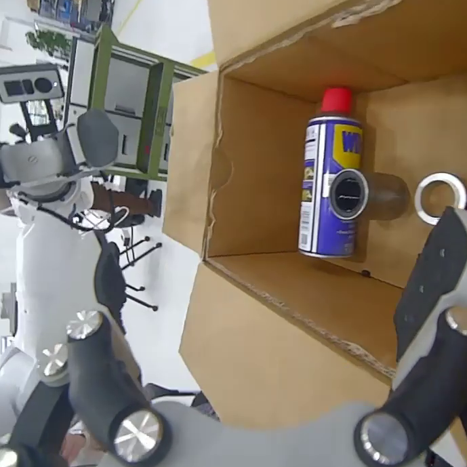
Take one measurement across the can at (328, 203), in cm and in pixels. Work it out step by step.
True size ≈ 15.6 cm
Endpoints: (325, 257), (335, 115)
Size in pixels = √((335 − 325)² + (257 − 115)²) = 142 px
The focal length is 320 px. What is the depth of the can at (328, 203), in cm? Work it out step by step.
Distance from the camera = focal length × true size ÷ size in pixels = 320 × 15.6 ÷ 142 = 35.2 cm
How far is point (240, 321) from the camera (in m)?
0.31
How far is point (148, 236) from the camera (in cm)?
319.2
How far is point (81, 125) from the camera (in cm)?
32.5
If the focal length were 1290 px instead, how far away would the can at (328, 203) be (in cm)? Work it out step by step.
Distance from the camera = focal length × true size ÷ size in pixels = 1290 × 15.6 ÷ 142 = 141.7 cm
